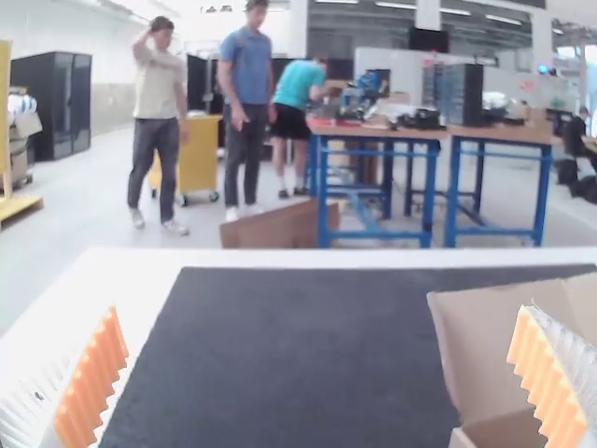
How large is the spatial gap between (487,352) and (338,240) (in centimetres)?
315.4

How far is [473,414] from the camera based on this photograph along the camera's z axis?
0.377m

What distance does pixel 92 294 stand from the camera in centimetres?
82.7

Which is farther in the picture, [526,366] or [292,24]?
[292,24]

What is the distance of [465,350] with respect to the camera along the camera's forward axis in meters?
0.398

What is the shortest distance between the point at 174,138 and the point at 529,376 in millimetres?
4158

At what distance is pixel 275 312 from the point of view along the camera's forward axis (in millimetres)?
797

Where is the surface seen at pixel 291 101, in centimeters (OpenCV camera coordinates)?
(-30.5, -133.6, 507.1)

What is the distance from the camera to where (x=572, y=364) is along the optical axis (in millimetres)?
101

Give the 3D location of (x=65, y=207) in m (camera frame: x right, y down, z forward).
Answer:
(-2.580, -0.260, 4.600)

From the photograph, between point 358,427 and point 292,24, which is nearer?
point 358,427

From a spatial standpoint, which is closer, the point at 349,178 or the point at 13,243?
the point at 13,243

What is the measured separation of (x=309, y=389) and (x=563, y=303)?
1.014 ft

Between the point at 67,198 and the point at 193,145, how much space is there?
5.319 feet

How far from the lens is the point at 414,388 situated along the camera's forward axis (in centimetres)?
59.1

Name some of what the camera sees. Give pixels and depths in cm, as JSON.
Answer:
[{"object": "box lid", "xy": [485, 340], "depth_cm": 41.5}]

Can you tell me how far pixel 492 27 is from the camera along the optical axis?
323.64 inches

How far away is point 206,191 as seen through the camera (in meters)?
5.231
